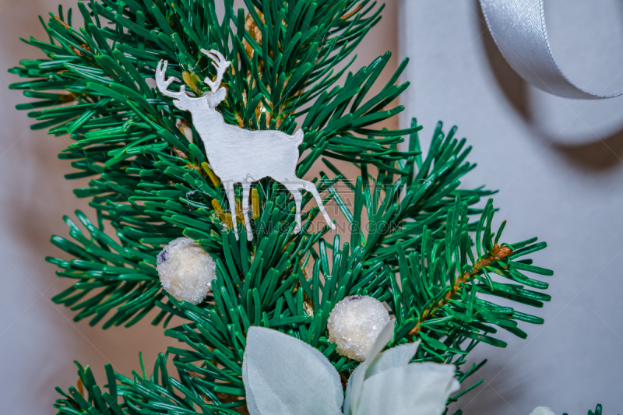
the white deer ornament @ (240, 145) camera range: 0.16 metres
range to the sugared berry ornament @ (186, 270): 0.16 metres
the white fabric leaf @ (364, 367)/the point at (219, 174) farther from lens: The point at (219, 174)
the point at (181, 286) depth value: 0.16 metres
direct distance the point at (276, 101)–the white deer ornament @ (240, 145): 0.02 metres
